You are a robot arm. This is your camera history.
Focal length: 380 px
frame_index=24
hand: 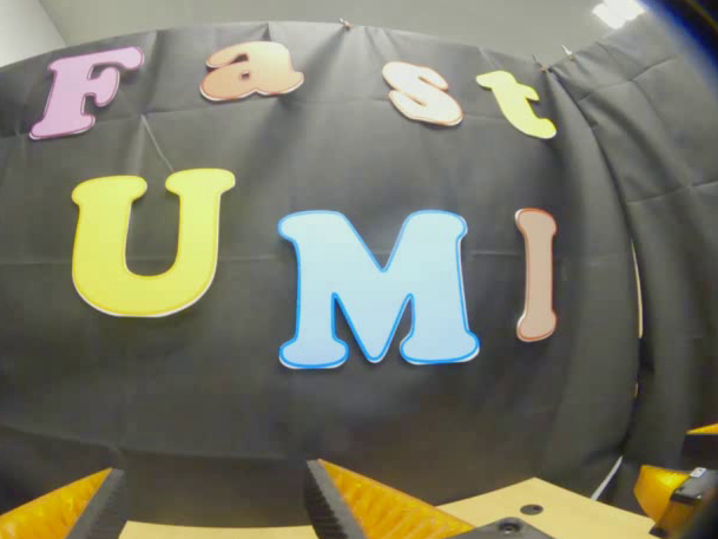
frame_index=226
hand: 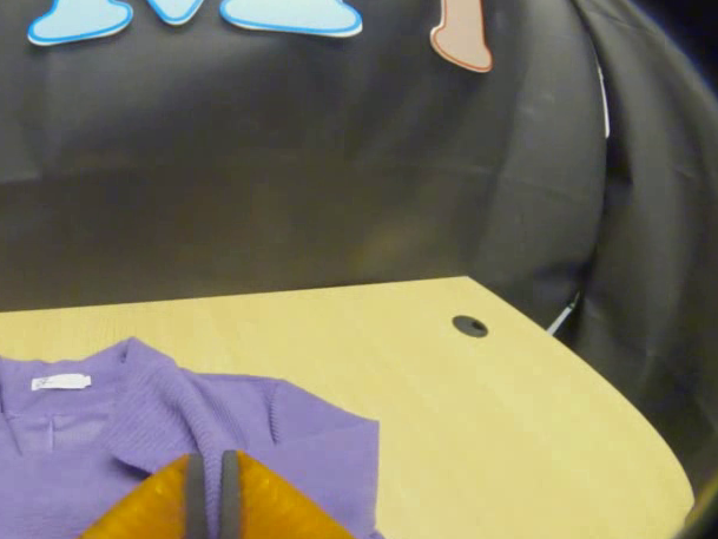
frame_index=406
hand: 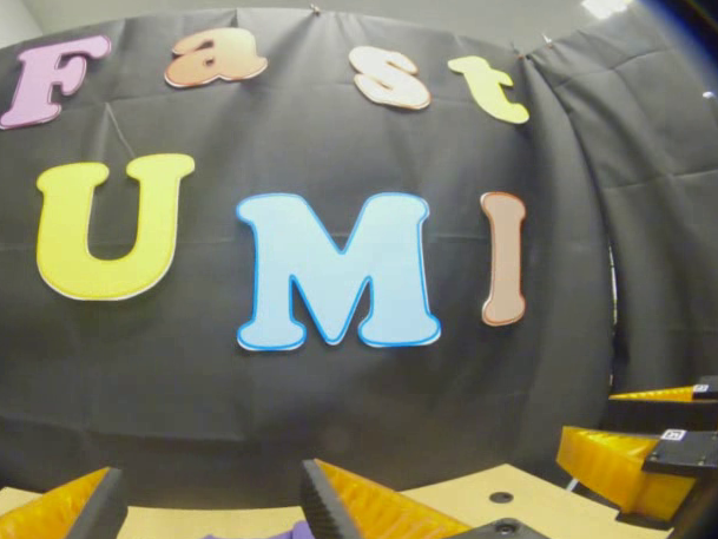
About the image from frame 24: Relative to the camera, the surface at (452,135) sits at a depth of 907 millimetres.
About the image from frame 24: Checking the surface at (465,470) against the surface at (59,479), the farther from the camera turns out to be the surface at (465,470).
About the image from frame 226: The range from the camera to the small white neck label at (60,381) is 244 millimetres.
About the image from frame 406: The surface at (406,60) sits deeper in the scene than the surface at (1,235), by 432 millimetres.
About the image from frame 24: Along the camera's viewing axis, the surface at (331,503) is 106 millimetres out.
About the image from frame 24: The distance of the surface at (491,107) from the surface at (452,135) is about 250 millimetres.
